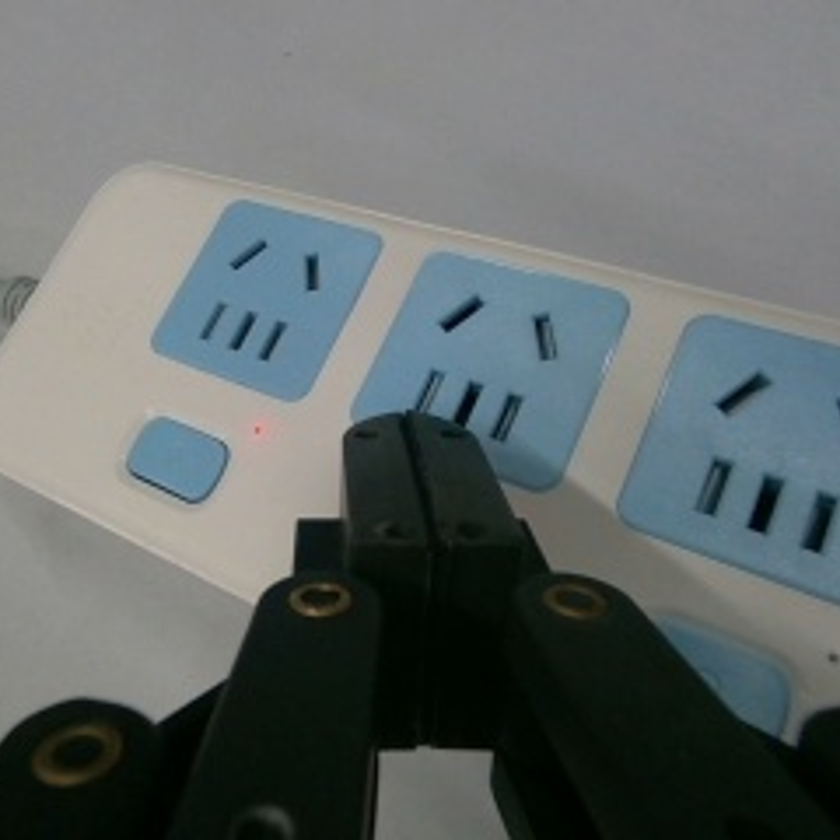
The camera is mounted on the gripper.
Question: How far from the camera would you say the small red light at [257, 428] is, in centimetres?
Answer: about 12.5 centimetres

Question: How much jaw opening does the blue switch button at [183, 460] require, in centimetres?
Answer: about 1.2 centimetres

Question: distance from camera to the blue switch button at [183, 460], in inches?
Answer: about 5.0 inches

